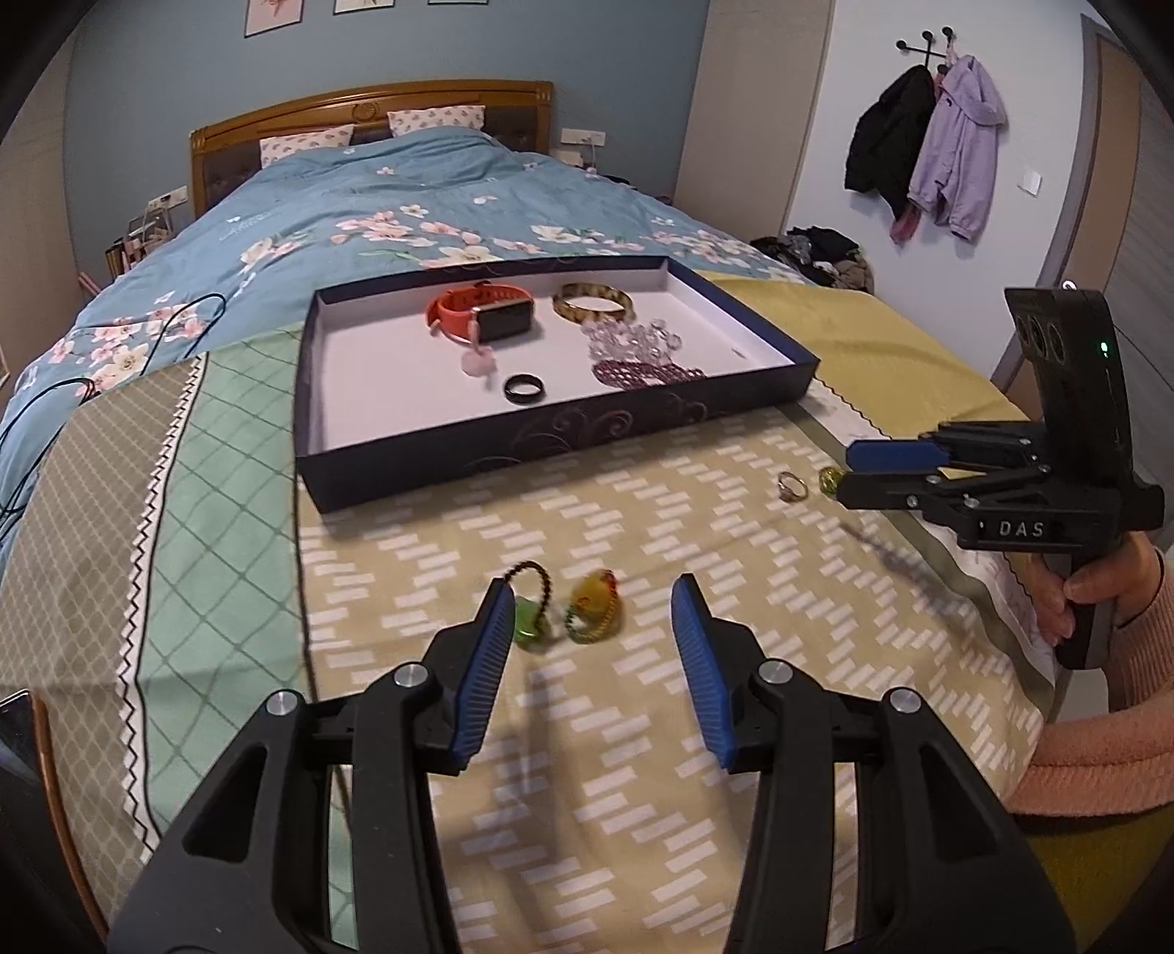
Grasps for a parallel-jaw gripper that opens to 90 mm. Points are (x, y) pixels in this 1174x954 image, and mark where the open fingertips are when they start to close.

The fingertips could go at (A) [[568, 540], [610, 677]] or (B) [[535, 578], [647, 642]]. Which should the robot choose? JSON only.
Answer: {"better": "A", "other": "blocked"}

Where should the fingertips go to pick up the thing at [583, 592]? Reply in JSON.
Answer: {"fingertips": [[572, 570], [614, 640]]}

